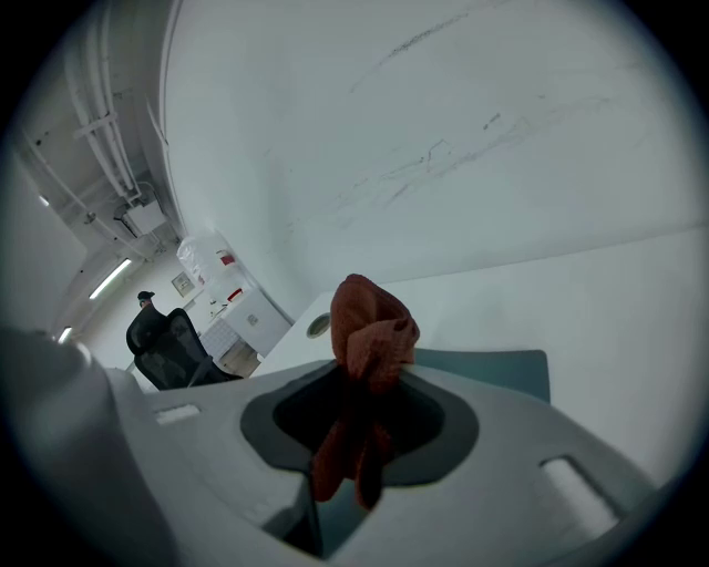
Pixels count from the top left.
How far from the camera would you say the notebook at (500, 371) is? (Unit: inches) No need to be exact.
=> 4 inches
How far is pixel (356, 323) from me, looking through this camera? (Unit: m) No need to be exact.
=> 0.11 metres
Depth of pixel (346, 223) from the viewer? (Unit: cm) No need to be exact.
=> 32 centimetres
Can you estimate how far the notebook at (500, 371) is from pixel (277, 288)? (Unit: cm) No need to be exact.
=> 86 centimetres
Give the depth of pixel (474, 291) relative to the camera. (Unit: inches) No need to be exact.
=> 8 inches
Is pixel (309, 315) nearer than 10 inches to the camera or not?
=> No
